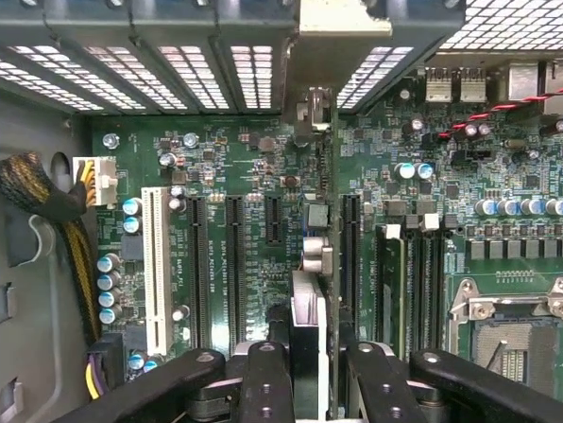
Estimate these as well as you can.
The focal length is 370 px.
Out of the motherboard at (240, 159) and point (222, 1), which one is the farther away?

motherboard at (240, 159)

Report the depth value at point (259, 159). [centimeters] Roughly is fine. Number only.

20

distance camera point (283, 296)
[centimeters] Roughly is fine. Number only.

20

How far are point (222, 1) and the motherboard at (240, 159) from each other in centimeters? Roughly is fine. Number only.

11

